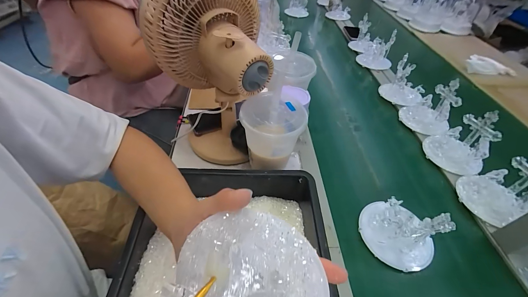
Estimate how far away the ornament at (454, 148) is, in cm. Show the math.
Opposite edges: (423, 141), (500, 140)
Real size ≈ 18.1 cm
Apparent size = √((500 - 423)² + (141 - 140)²) = 77 px
Focal length ≈ 240 px
Distance from the camera = focal length · real size / apparent size = 240 · 18.1 / 77 = 56.4 cm
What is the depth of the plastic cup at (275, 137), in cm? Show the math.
Opposite edges: (270, 91), (270, 169)
Real size ≈ 14.5 cm
Apparent size = 169 - 91 = 78 px
Distance from the camera = focal length · real size / apparent size = 240 · 14.5 / 78 = 44.6 cm
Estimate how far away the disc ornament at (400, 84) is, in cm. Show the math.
Opposite edges: (415, 64), (386, 100)
Real size ≈ 14.2 cm
Apparent size = √((415 - 386)² + (100 - 64)²) = 46 px
Distance from the camera = focal length · real size / apparent size = 240 · 14.2 / 46 = 74.1 cm
